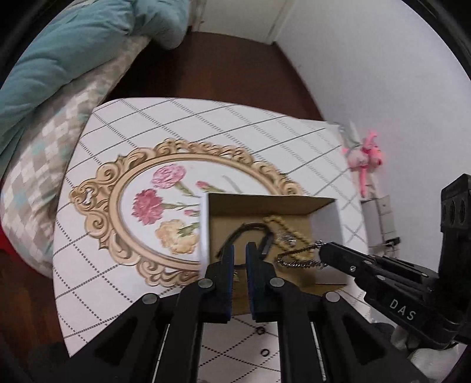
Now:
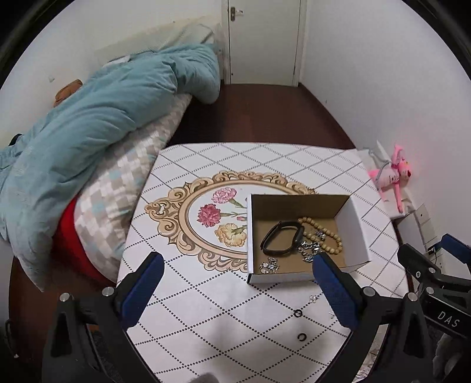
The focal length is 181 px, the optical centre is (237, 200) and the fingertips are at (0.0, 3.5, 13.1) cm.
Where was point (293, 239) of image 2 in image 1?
[259, 249]
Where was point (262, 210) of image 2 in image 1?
[219, 207]
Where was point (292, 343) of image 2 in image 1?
[255, 359]
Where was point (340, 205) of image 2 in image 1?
[319, 205]
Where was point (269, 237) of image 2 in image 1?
[228, 243]
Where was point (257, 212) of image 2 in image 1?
[212, 209]
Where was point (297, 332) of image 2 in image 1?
[260, 348]
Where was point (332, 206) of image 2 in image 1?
[310, 205]
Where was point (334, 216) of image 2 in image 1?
[309, 214]
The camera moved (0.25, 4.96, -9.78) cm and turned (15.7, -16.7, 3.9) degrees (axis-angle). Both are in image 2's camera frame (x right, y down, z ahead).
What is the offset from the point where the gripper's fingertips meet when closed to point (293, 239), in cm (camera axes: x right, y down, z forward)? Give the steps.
In image 1: (259, 249)
Lens distortion: small
With the camera's turn undone = (259, 249) rotated by (-15.7, 16.7, -3.9) degrees = (330, 312)
Shift in y = 312 - 239 = 73 px
Pixels from centre = 312 - 200 = 112 px
Depth = (focal length · move down - pixels from centre · move ahead) / shift = (181 · 4.96 - 112 · (-9.78)) / 73 = (897.76 - (-1095.36)) / 73 = 1993.12 / 73 = 27.3 cm
Right of the camera ≈ 9.0 cm
Down from the camera ≈ 6.2 cm
From the fingertips = (right, down, depth) - fingertips = (9.0, 6.2, 27.3) - (0.0, 3.5, 13.1) = (9.0, 2.7, 14.2) cm
Would the fingertips close on that exact spot? no
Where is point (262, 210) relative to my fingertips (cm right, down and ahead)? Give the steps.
In image 1: (219, 207)
Lens distortion: small
With the camera's turn undone = (219, 207) rotated by (-15.7, 16.7, -3.9) degrees = (275, 259)
Shift in y = 259 - 210 = 49 px
Pixels from centre = 259 - 200 = 59 px
Depth = (focal length · move down - pixels from centre · move ahead) / shift = (181 · 4.96 - 59 · (-9.78)) / 49 = (897.76 - (-577.02)) / 49 = 1474.78 / 49 = 30.1 cm
Right of the camera = (x - centre x) · depth / focal length = (262 - 237) · 30.1 / 181 = 4.2 cm
Down from the camera = (y - centre y) · depth / focal length = (210 - 200) · 30.1 / 181 = 1.7 cm
From the fingertips = (right, down, depth) - fingertips = (4.2, 1.7, 30.1) - (0.0, 3.5, 13.1) = (4.2, -1.8, 17.0) cm
Would the fingertips close on that exact spot? no
